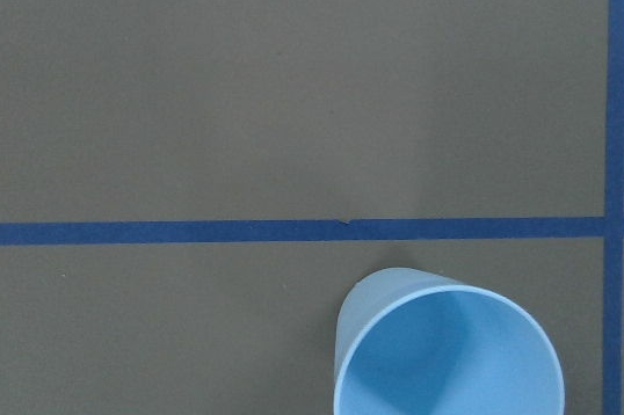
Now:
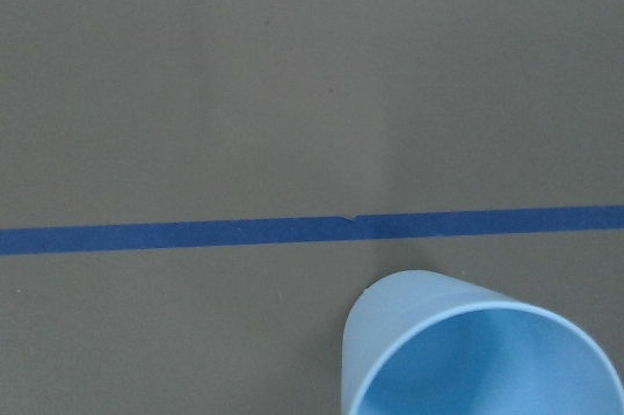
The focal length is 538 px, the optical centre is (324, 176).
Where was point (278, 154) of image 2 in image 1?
[286, 165]
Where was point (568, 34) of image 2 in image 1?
[535, 70]
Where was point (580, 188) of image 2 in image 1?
[543, 201]
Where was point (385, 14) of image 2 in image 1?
[379, 50]
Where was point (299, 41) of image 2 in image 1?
[307, 70]
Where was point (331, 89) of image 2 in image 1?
[332, 112]
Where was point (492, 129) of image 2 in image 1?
[468, 149]
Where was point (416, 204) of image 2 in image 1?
[403, 211]
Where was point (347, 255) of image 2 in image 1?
[342, 253]
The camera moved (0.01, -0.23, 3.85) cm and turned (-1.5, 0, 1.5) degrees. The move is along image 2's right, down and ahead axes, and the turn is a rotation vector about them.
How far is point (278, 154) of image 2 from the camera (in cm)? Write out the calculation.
Same point in image 1: (286, 165)
Lens distortion: small
Without the rotation = (286, 165) rotated by (1.5, 0, -1.5) degrees = (286, 152)
Shift in x = 286 - 278 = 8 px, too small to triangulate
Depth by eye: about 21.5 cm
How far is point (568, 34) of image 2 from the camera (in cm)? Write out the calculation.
Same point in image 1: (535, 70)
Lens distortion: small
Without the rotation = (535, 70) rotated by (1.5, 0, -1.5) degrees = (533, 50)
Shift in x = 533 - 568 = -35 px
Pixels from centre = 533 - 324 = 209 px
Depth = (focal length * move right - pixels from centre * move ahead) / shift = (538 * 0.01 - 209 * 3.85) / (-35) = (5.38 - 804.65) / (-35) = -799.27 / (-35) = 22.8 cm
